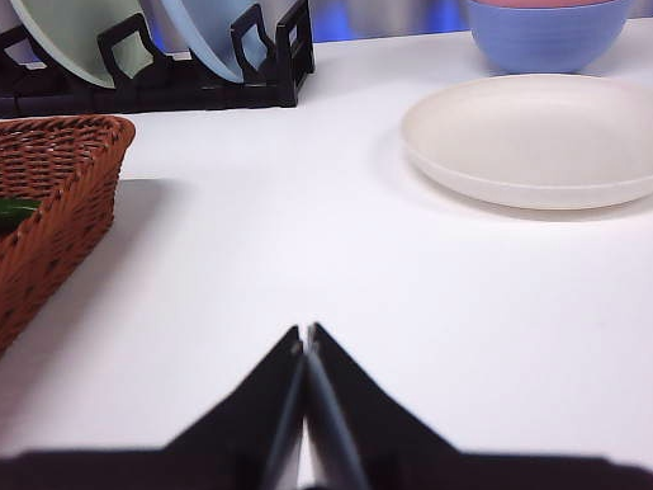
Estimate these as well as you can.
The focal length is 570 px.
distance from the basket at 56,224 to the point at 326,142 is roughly 25 cm
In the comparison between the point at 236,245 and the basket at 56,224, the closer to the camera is the basket at 56,224.
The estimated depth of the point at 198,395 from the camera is 27 cm.
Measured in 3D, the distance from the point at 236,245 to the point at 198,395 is 12 cm.
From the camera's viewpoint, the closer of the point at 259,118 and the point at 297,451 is the point at 297,451.
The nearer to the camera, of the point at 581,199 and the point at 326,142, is the point at 581,199.
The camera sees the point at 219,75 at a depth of 56 cm.
